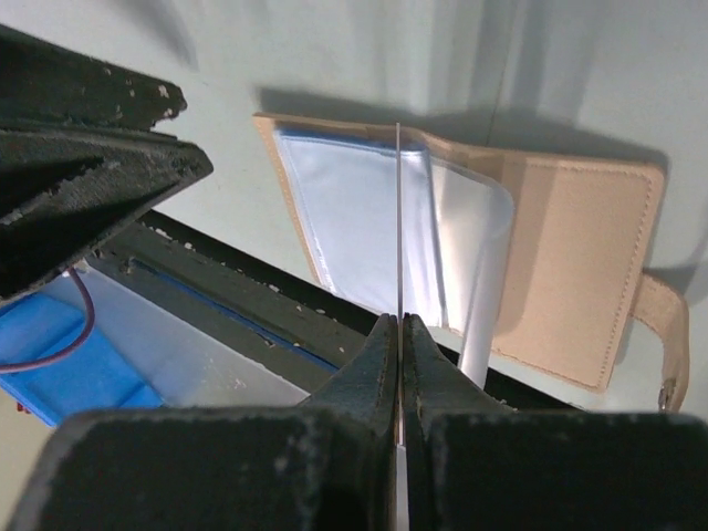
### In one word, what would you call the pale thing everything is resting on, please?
Surface

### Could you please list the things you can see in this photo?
An open tan holder with clear plastic sleeves, dark gripper jaws, a thin needle-like rod, and a bright blue item with a reddish cord.

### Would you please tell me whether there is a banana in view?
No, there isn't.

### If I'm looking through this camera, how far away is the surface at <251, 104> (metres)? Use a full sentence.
The distance from the camera to the surface at <251, 104> is 0.211 m.

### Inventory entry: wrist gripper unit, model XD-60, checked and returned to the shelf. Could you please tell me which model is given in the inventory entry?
Model XD-60

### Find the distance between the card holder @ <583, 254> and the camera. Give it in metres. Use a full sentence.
From the viewpoint of this photo, the card holder @ <583, 254> is 0.159 m away.

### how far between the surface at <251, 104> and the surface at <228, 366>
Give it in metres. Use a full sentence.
The distance separating the surface at <251, 104> and the surface at <228, 366> is roughly 0.313 m.

